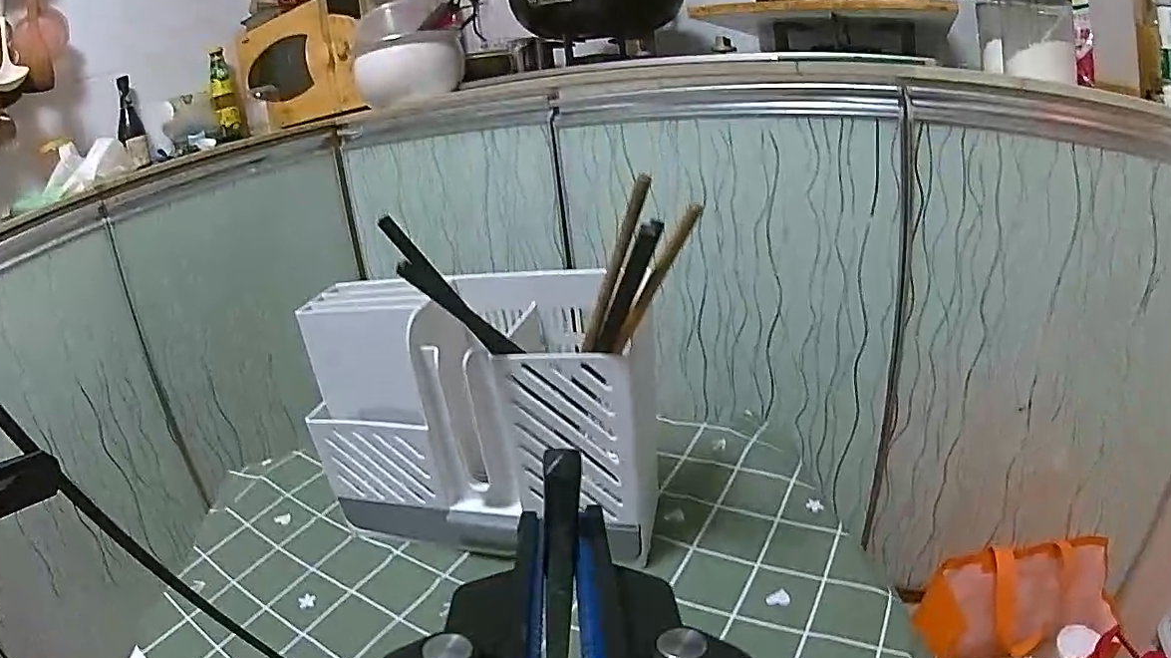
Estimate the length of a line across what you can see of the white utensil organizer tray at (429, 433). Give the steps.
True span ~ 19.3 cm
Opposite edges: (473, 275), (482, 550)
Span in pixels = sqrt((482 - 473)**2 + (550 - 275)**2) = 275 px
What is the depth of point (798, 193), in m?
0.63
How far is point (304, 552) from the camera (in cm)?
44.7
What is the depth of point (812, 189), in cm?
62.3
